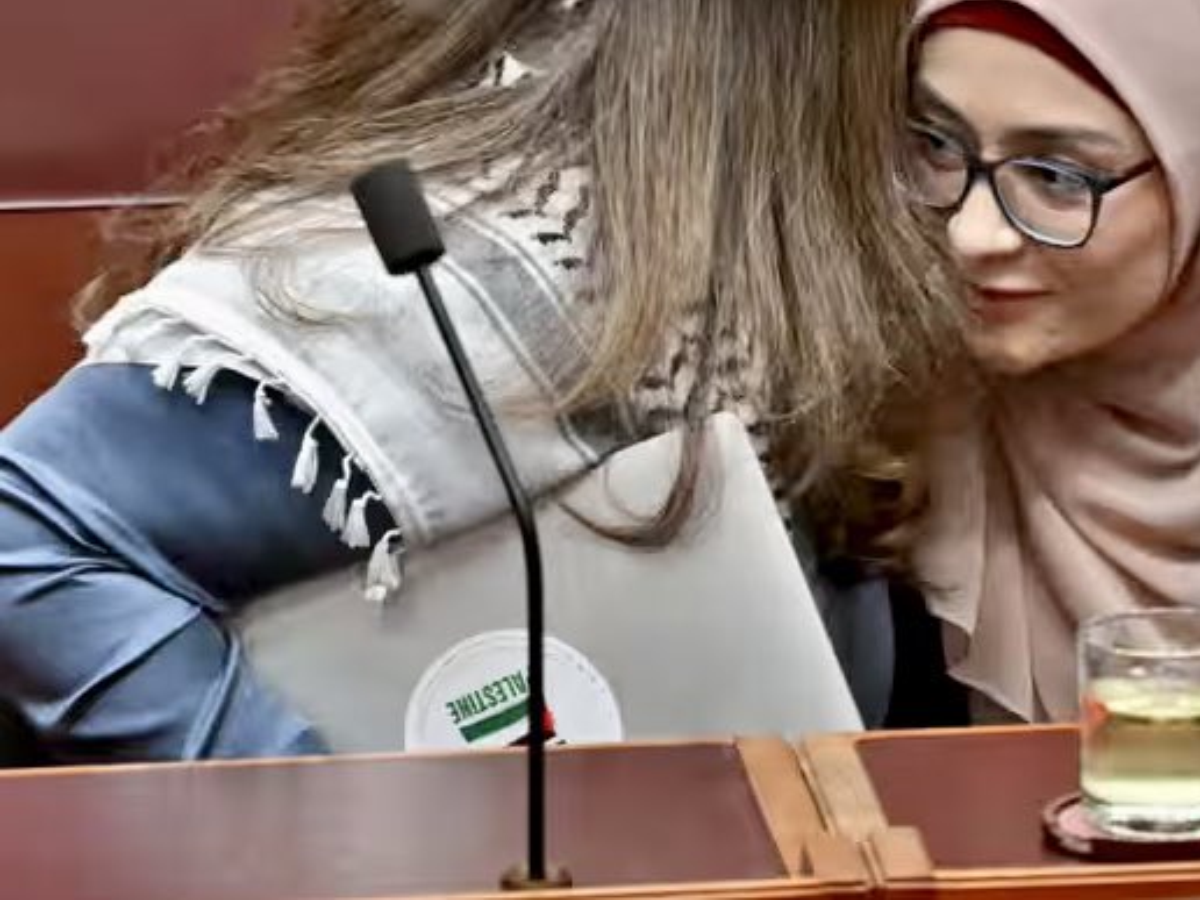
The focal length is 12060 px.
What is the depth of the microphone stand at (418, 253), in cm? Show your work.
Opposite edges: (400, 159), (560, 889)
Real size ≈ 29.2 cm
Size in pixels = √((560 − 400)² + (889 − 159)²) = 747 px
Distance from the camera = focal length × real size / size in pixels = 12060 × 29.2 / 747 = 471.4 cm
